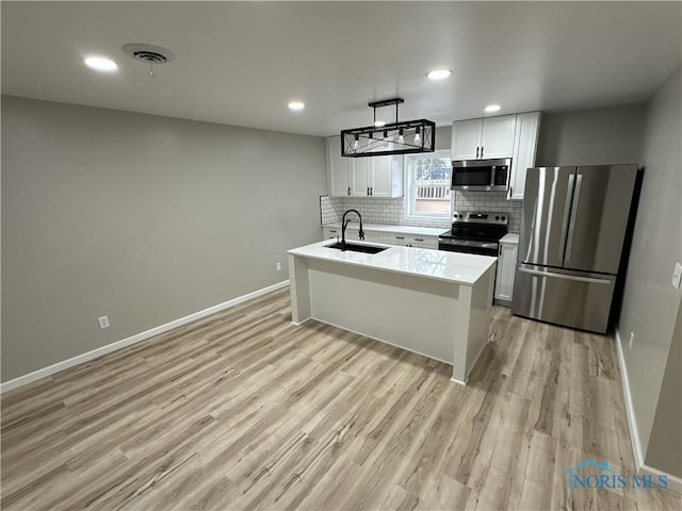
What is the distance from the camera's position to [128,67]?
1.93 m

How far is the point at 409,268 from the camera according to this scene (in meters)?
2.66

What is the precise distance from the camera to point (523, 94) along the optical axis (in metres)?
2.79

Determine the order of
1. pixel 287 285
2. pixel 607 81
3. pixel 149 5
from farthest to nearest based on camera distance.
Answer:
pixel 287 285, pixel 607 81, pixel 149 5

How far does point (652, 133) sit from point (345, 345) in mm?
3370

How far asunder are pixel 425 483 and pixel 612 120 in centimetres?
407

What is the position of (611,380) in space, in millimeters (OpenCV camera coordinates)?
(2218, 1028, 2562)

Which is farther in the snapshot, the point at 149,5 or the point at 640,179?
the point at 640,179

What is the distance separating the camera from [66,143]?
2.68 m

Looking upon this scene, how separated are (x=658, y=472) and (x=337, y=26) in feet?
9.42

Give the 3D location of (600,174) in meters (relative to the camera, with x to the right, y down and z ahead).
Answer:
(2.49, -0.78, 2.99)

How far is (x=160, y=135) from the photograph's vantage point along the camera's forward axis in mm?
3279

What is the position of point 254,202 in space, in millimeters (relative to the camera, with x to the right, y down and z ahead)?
(-1212, -736, 4355)

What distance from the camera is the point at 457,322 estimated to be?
250 cm

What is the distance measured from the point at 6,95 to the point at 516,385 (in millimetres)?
4550

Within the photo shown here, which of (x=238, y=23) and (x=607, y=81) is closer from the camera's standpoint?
(x=238, y=23)

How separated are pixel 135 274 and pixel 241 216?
4.72ft

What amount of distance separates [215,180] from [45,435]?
281 cm

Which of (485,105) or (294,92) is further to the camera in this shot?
(485,105)

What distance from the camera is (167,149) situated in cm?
336

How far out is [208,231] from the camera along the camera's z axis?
12.7ft

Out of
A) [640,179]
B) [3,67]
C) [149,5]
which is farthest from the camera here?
[640,179]

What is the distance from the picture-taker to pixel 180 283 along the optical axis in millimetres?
3668
